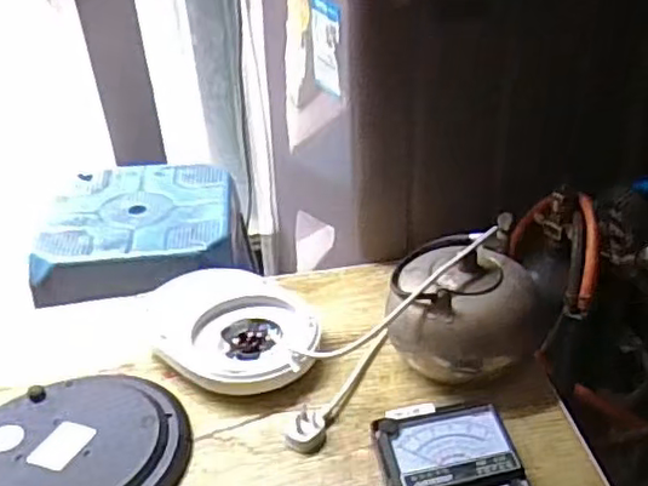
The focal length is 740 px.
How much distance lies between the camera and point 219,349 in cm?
81.0

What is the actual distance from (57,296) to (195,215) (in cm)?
20.6

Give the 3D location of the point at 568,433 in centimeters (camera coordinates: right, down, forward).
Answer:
(23.9, 18.7, 68.5)

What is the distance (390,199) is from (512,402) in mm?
325

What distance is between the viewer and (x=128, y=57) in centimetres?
138.6

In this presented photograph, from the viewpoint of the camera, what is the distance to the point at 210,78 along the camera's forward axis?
59.30 inches

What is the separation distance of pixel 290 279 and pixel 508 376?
32.8 cm

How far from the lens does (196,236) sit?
41.49 inches

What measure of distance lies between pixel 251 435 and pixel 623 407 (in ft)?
1.567

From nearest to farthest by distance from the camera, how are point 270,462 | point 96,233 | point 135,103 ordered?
point 270,462
point 96,233
point 135,103

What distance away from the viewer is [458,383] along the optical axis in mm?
733

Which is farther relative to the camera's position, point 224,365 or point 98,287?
point 98,287

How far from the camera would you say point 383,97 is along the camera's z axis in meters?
0.863

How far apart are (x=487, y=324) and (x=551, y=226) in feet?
0.775

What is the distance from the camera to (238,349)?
2.668 ft

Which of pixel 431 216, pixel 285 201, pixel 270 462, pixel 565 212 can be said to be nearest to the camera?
pixel 270 462

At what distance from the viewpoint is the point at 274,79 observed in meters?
1.206

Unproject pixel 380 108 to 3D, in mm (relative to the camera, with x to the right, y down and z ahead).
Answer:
(69, -156, 871)

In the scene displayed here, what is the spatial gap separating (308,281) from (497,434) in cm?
37.4

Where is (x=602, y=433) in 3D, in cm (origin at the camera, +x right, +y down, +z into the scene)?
(35.7, 24.5, 89.1)

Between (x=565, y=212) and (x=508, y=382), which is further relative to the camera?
(x=565, y=212)

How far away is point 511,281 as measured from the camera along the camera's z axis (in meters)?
0.740

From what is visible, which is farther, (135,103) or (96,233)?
(135,103)
